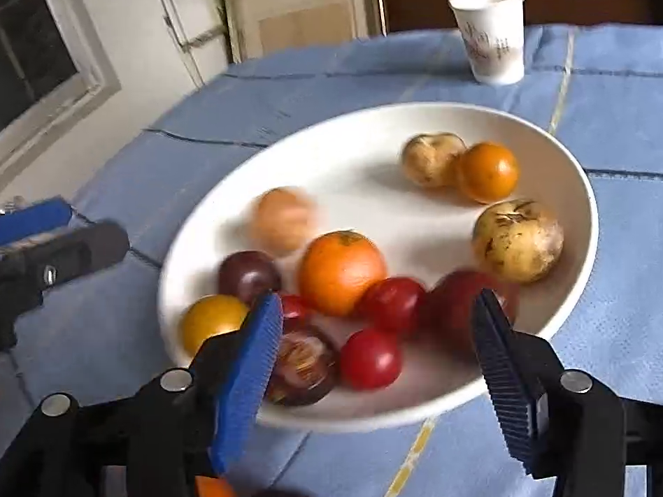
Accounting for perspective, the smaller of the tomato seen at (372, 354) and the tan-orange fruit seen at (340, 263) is the tomato.
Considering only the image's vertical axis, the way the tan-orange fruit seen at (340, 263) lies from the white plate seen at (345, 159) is down.
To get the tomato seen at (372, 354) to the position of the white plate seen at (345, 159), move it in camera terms 2.3 cm left, 9.4 cm up and 16.5 cm forward.
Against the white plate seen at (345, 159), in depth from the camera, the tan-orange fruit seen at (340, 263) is closer.
